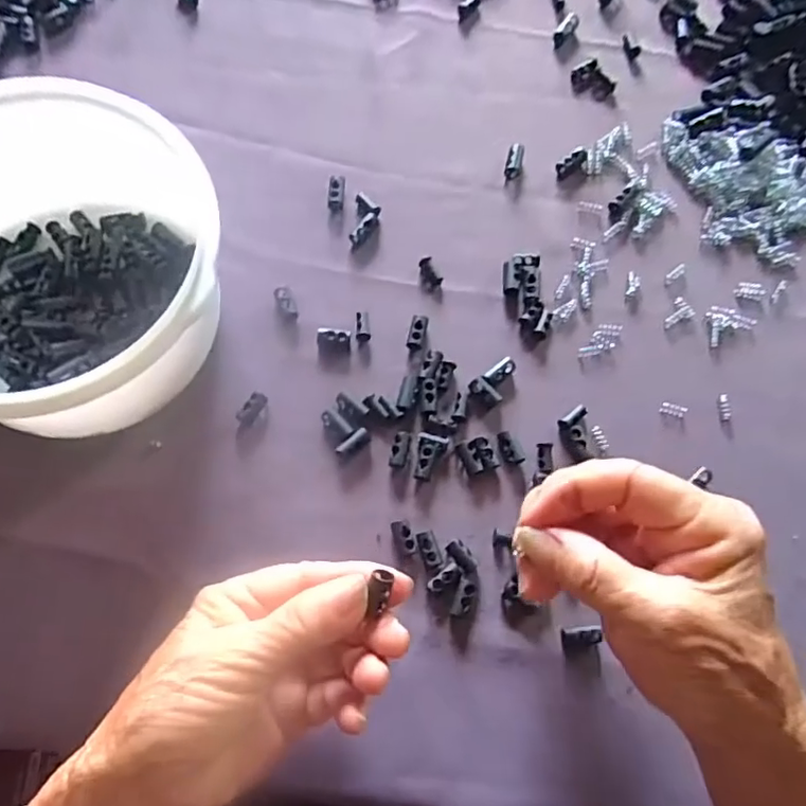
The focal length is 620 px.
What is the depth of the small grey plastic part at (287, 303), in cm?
33.9
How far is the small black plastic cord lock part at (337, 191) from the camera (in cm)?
35.6
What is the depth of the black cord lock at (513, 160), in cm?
36.5
